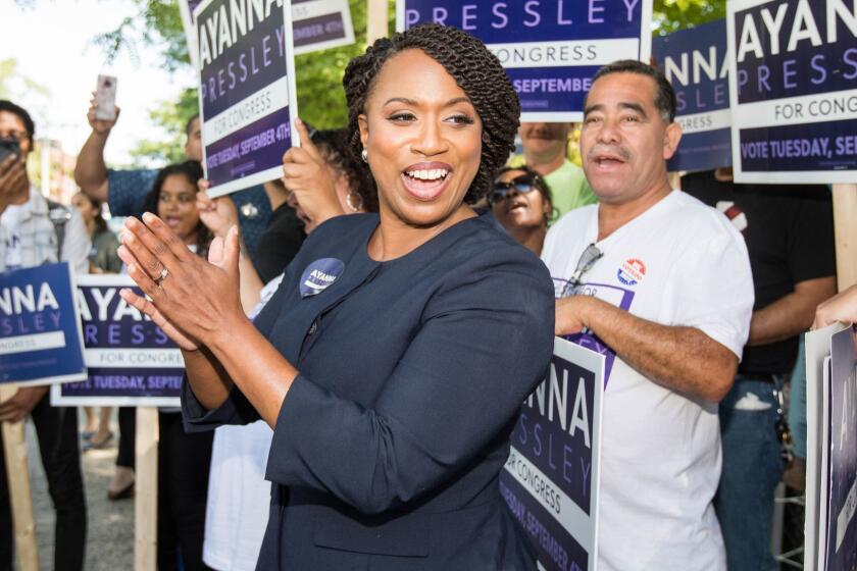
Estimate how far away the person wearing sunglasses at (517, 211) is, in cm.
377.7
